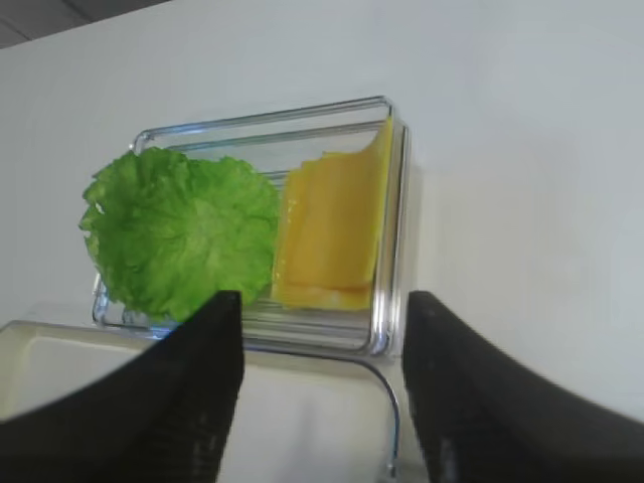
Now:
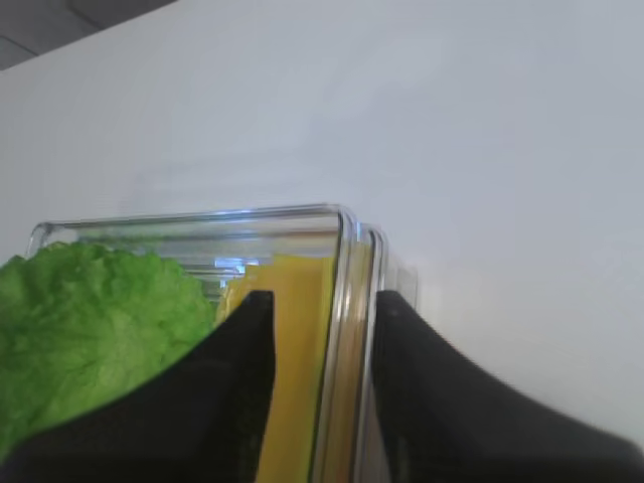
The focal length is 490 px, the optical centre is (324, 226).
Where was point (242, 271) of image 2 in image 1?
[299, 165]
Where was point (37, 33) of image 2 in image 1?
[31, 15]
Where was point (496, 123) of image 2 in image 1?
[478, 69]
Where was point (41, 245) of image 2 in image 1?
[143, 147]
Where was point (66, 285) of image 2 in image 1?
[161, 178]
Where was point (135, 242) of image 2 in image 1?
[215, 148]
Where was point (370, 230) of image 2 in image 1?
[403, 126]
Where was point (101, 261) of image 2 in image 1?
[184, 164]
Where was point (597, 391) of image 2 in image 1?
[537, 223]
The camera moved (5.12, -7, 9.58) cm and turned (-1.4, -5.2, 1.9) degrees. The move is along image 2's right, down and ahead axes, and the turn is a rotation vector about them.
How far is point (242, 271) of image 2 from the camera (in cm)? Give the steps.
In image 1: (299, 165)
Lens distortion: small
Without the rotation = (299, 165) rotated by (1.4, 5.2, -1.9) degrees = (341, 153)
Shift in y = 153 − 271 = -118 px
Pixels from centre = 153 − 226 = -73 px
Depth = (focal length × move down − pixels from centre × move ahead) / shift = (490 × (-7) − (-73) × 9.58) / (-118) = (-3430 − (-699.34)) / (-118) = -2730.66 / (-118) = 23.1 cm
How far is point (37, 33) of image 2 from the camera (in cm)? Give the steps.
In image 1: (31, 15)
Lens distortion: small
Without the rotation = (31, 15) rotated by (1.4, 5.2, -1.9) degrees = (79, 20)
Shift in x = 79 − 37 = 42 px
Pixels from centre = 79 − 324 = -245 px
Depth = (focal length × move right − pixels from centre × move ahead) / shift = (490 × 5.12 − (-245) × 9.58) / 42 = (2508.8 − (-2347.1)) / 42 = 4855.9 / 42 = 115.6 cm
